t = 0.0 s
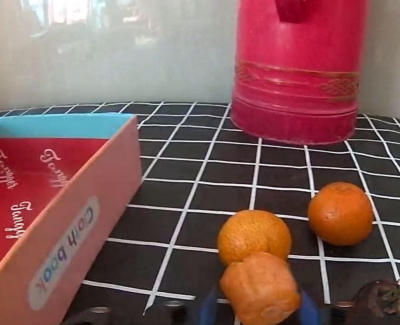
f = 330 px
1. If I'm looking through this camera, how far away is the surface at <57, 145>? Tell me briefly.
Roughly 10.6in from the viewpoint.
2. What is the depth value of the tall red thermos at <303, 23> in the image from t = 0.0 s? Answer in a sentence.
The tall red thermos at <303, 23> in the image from t = 0.0 s sits about 10.9in away.
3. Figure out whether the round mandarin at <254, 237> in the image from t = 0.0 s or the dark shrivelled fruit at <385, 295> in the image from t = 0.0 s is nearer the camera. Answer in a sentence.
The dark shrivelled fruit is closer.
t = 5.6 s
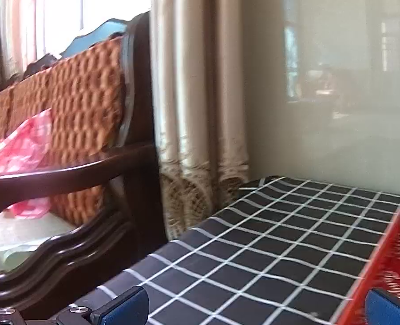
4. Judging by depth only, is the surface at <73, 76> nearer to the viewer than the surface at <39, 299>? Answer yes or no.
no
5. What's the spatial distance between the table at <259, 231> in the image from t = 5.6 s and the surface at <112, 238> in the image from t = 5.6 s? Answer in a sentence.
My estimate is 15.8in.
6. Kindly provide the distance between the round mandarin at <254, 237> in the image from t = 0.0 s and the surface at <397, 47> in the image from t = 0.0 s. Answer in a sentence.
It comes to 15.5in.
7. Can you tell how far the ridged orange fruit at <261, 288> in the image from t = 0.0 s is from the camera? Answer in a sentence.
That's 5.1in.
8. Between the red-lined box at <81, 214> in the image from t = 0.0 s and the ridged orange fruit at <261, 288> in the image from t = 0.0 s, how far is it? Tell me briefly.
Close to 4.0in.
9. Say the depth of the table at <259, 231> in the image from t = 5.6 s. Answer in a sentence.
The table at <259, 231> in the image from t = 5.6 s sits about 16.3in away.
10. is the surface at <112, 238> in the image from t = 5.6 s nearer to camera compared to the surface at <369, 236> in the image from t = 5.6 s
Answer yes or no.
no
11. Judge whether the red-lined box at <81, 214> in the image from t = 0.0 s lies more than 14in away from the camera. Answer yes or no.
no
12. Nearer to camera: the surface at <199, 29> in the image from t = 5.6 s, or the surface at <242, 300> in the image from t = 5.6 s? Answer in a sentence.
That's the surface at <242, 300> in the image from t = 5.6 s.
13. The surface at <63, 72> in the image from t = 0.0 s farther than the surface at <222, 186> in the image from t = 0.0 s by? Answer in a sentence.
That's about 9.5in.
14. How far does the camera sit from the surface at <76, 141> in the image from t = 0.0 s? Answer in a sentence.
The camera is 10.3in from the surface at <76, 141> in the image from t = 0.0 s.
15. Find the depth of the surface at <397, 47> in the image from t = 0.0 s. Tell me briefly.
About 15.2in.
